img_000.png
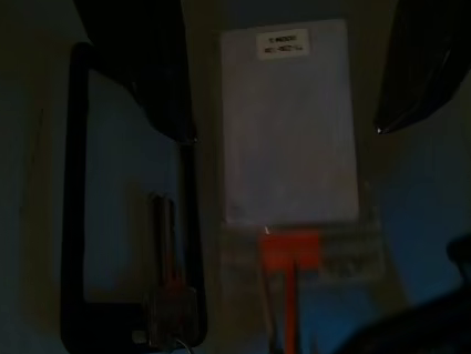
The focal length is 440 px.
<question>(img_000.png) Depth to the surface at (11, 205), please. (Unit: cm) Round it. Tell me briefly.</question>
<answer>Estimated at 15 cm.</answer>
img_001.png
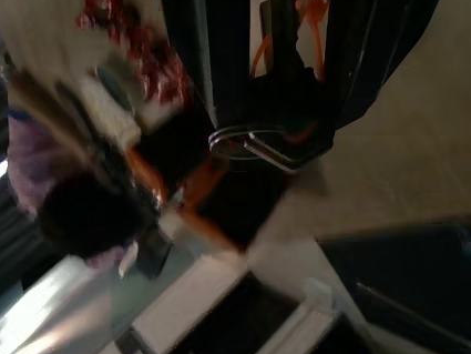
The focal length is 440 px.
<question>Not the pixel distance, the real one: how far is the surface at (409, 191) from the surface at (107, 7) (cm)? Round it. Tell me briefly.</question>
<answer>35 cm</answer>
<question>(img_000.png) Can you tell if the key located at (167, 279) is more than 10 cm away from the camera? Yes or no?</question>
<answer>yes</answer>
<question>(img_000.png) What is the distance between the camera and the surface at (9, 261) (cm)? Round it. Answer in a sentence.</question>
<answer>The depth is 14 cm.</answer>
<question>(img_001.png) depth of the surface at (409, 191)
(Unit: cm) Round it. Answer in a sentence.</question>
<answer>The surface at (409, 191) sits about 31 cm away.</answer>
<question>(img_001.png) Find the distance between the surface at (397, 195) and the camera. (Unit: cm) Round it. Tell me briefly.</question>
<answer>32 cm from the camera.</answer>
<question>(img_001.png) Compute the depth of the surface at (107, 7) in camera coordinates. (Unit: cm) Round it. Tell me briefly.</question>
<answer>Somewhere near 46 cm.</answer>
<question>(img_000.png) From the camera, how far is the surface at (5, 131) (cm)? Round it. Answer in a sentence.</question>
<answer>Its depth is about 15 cm.</answer>
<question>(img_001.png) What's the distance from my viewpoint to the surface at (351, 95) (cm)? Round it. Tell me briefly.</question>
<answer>8 cm.</answer>
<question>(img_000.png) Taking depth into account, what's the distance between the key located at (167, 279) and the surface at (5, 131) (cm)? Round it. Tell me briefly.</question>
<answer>Close to 8 cm.</answer>
